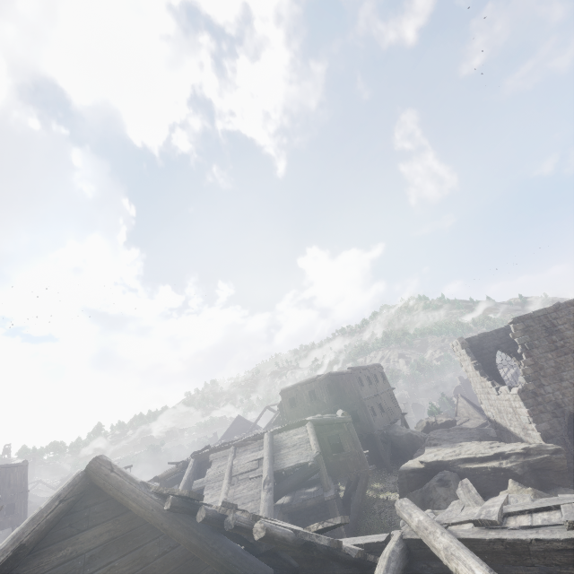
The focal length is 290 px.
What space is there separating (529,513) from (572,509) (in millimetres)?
823

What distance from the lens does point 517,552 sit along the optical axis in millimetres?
5066

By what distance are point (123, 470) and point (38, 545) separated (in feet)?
5.00

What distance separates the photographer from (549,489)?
1391 cm

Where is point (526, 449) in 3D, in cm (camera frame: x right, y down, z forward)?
(1240, 841, 1483)

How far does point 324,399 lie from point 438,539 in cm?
2116

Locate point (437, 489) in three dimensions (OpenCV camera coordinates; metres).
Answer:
(7.61, 10.25, 14.54)

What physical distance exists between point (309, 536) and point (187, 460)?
49.7ft

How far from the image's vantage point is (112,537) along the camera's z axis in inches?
229

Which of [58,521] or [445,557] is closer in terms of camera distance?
[445,557]

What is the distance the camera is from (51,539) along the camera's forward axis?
518 centimetres

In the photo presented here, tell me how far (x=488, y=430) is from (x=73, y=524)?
35986 millimetres

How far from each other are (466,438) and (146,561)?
22.3m

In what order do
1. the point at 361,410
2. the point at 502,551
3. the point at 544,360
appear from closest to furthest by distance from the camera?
the point at 502,551 < the point at 544,360 < the point at 361,410

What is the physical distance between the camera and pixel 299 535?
15.1 feet

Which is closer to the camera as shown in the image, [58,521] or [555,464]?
[58,521]

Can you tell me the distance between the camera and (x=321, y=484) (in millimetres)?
13742

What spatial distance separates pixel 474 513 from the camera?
6359mm

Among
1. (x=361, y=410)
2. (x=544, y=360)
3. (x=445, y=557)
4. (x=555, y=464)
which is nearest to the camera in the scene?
(x=445, y=557)

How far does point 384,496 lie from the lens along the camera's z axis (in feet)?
61.9

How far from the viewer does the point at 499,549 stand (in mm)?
5195

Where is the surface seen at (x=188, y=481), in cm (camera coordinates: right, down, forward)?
(-514, 1016, 1502)

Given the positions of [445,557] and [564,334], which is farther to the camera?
[564,334]
